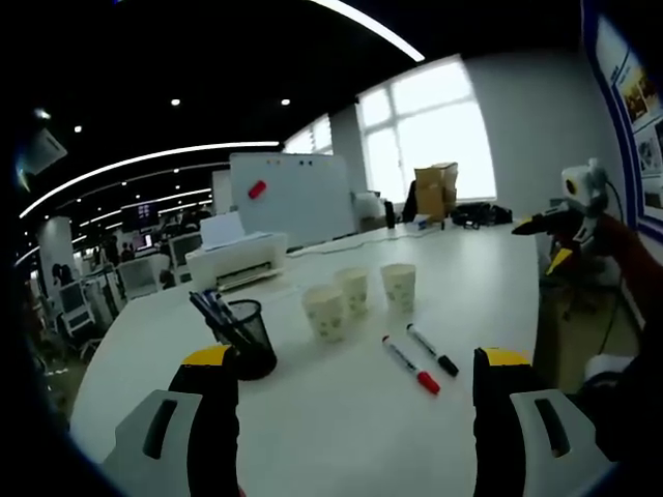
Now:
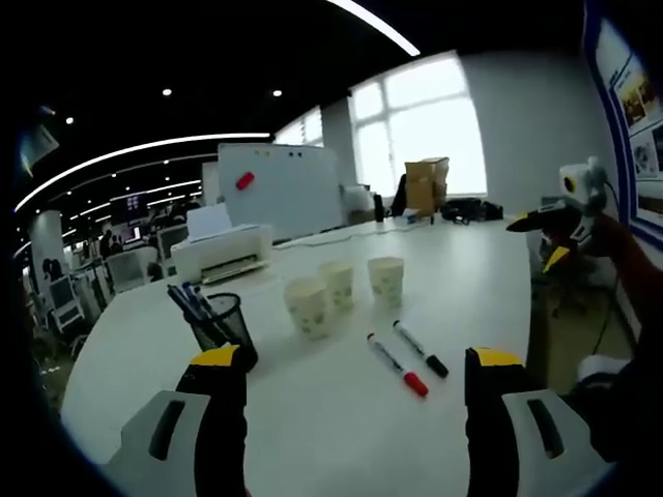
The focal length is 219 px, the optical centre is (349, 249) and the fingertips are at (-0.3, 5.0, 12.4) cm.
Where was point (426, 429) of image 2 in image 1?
[437, 425]
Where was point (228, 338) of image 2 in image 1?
[249, 342]
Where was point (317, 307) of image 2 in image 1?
[334, 311]
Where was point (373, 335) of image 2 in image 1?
[388, 337]
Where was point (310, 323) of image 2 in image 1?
[327, 327]
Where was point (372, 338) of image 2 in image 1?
[387, 340]
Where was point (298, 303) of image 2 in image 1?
[316, 309]
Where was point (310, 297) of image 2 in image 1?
[327, 302]
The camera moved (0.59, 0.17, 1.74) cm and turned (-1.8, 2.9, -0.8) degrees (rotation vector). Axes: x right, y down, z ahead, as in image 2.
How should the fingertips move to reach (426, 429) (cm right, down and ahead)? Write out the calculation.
Same point in image 1: (437, 425)
Lens distortion: large, but it mostly cancels out here
Corrected for the turn = (437, 425) rotated by (1.8, -2.9, 0.8) degrees = (420, 412)
Disparity in y = 412 - 429 = -17 px
Pixels from centre = 412 - 249 = 163 px
Depth = (focal length · move down - pixels from centre · move ahead) / disparity = (219 · 0.17 - 163 · 1.74) / (-17) = (37.23 - 283.62) / (-17) = -246.39 / (-17) = 14.5 cm
Right of the camera ≈ 7.2 cm
Down from the camera ≈ 17.0 cm
From the fingertips = (right, down, depth) - fingertips = (7.2, 17.0, 14.5) - (-0.3, 5.0, 12.4) = (7.5, 12.0, 2.1) cm
Would closing now pinch that exact spot? no
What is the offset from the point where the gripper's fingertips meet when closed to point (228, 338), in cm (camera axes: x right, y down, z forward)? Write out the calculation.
Same point in image 1: (249, 342)
Lens distortion: too large to triangulate
Depth ≈ 23.2 cm
Right of the camera ≈ -15.6 cm
Down from the camera ≈ 11.3 cm
From the fingertips = (right, down, depth) - fingertips = (-15.6, 11.3, 23.2) - (-0.3, 5.0, 12.4) = (-15.3, 6.3, 10.8) cm
Would closing now pinch that exact spot? no
